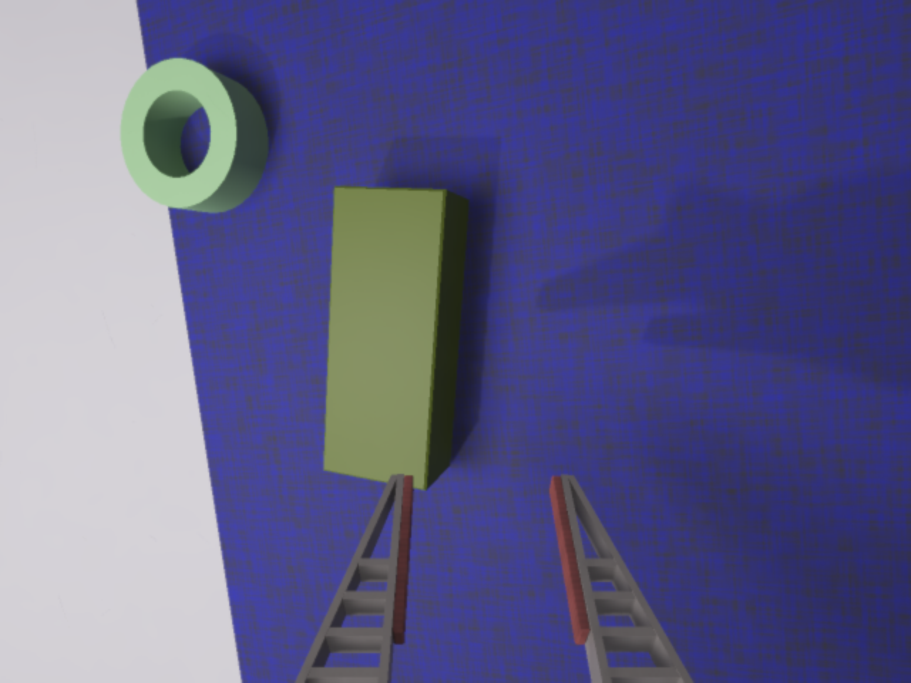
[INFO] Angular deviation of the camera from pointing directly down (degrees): 19
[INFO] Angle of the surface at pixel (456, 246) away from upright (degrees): 0
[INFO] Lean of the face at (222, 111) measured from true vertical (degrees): 90
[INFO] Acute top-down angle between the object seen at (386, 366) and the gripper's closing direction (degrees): 86
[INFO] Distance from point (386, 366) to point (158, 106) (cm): 13.8
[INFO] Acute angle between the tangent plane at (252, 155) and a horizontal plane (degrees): 90
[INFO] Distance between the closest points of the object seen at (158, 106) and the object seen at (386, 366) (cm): 4.8
